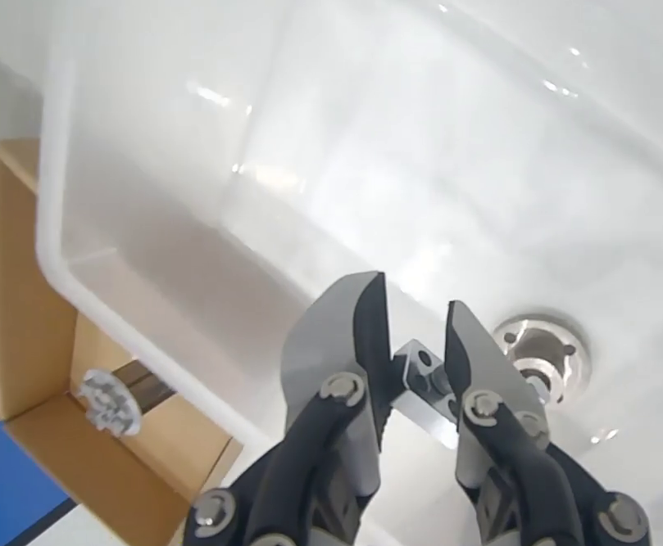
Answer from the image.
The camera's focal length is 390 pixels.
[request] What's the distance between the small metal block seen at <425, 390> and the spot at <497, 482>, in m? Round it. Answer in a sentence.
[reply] The vector from the small metal block seen at <425, 390> to the spot at <497, 482> has a length of 0.05 m.
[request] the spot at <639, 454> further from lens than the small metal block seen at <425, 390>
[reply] yes
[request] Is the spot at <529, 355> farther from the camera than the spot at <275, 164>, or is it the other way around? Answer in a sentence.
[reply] Measured from the camera, the farther of the spot at <529, 355> and the spot at <275, 164> is the spot at <275, 164>.
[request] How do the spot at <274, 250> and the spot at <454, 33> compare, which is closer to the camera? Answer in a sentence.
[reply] Looking at the spot at <274, 250> and the spot at <454, 33>, the camera sits closer to the spot at <454, 33>.
